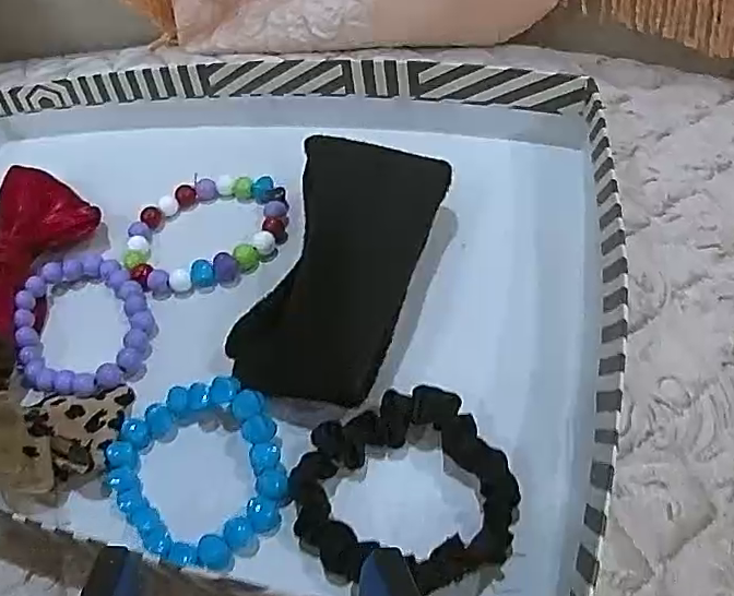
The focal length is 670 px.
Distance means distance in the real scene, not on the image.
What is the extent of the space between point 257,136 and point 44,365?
5.96 inches

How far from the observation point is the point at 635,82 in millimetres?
333

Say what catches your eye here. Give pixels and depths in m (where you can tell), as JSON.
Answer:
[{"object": "multicolour bead bracelet", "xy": [270, 216]}, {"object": "black scrunchie", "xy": [493, 496], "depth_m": 0.180}, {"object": "striped tray", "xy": [233, 75], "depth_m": 0.307}, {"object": "blue bracelet", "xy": [265, 469]}, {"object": "purple bracelet", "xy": [31, 335]}]

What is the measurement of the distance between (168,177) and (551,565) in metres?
0.238

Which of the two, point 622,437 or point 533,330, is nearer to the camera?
point 622,437

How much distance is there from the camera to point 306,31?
1.225 feet

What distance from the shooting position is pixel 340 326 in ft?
0.667

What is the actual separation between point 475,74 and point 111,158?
18.5cm

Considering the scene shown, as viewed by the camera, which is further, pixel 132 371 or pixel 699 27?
pixel 699 27

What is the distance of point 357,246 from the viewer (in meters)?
0.221

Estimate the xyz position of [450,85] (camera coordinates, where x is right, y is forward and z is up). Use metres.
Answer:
(0.039, 0.289, 0.094)

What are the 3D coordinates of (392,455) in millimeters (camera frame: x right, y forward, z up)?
(8, 203, -48)

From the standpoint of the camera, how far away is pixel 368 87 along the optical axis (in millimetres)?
299

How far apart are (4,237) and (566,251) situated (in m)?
0.232

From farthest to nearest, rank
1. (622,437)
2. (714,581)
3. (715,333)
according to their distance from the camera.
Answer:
(715,333) > (622,437) > (714,581)

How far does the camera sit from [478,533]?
0.175 m

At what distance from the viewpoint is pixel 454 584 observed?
0.173 meters

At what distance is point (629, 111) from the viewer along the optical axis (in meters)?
0.315
